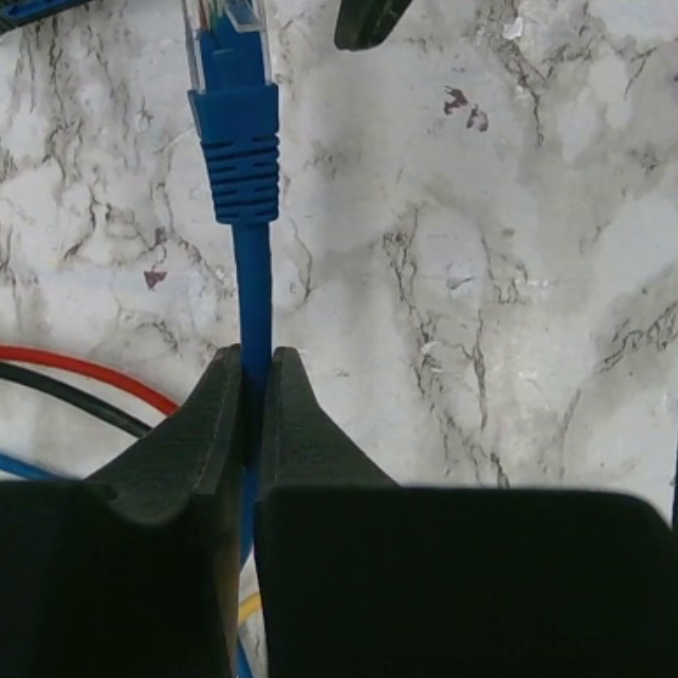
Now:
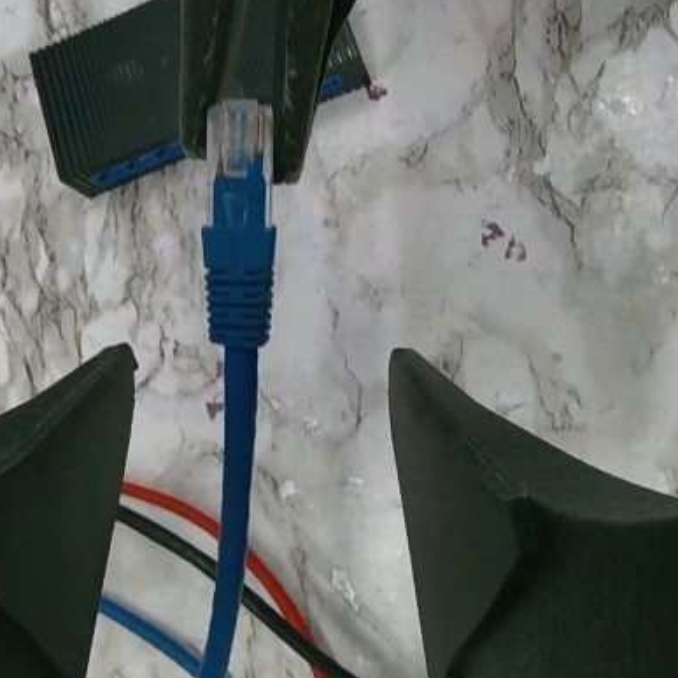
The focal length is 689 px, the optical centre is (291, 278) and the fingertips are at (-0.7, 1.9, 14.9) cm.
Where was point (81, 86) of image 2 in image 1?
out of view
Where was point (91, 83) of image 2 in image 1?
out of view
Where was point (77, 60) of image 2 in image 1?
out of view
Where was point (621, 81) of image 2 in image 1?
out of view
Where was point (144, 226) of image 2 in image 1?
[66, 72]
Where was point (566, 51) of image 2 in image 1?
out of view
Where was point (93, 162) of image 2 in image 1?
out of view
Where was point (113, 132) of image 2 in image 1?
out of view
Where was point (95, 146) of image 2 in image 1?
out of view
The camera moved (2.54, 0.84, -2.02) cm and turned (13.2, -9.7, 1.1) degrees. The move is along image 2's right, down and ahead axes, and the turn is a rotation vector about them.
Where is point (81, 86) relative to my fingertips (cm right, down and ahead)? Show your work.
In image 1: out of view, so can't triangulate
Depth ≈ 30.1 cm
Right of the camera = (x − centre x) × depth ÷ focal length = (81 − 291) × 30.1 ÷ 689 = -9.2 cm
Down from the camera = (y − centre y) × depth ÷ focal length = (86 − 278) × 30.1 ÷ 689 = -8.4 cm
From the fingertips = (right, down, depth) − fingertips = (-9.2, -8.4, 30.1) − (-0.7, 1.9, 14.9) = (-8.5, -10.3, 15.2) cm
Between the fingers? no
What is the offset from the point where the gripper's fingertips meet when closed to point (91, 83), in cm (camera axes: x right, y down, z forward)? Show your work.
In image 1: out of view, so can't triangulate
Depth ≈ 30.0 cm
Right of the camera = (x − centre x) × depth ÷ focal length = (91 − 291) × 30.0 ÷ 689 = -8.7 cm
Down from the camera = (y − centre y) × depth ÷ focal length = (83 − 278) × 30.0 ÷ 689 = -8.5 cm
From the fingertips = (right, down, depth) − fingertips = (-8.7, -8.5, 30.0) − (-0.7, 1.9, 14.9) = (-8.0, -10.4, 15.1) cm
Between the fingers? no
